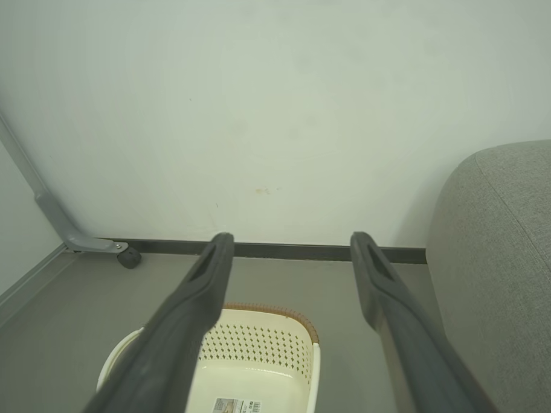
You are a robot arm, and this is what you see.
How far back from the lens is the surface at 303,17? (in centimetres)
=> Estimated at 51 centimetres.
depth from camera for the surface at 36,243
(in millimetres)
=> Maybe 866 millimetres.
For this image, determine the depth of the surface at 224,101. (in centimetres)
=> About 62 centimetres from the camera.
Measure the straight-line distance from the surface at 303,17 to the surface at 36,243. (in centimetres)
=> 90 centimetres or so.
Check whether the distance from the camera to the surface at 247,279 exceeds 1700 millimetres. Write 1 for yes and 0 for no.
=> 0
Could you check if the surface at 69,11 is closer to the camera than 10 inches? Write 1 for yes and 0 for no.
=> 0
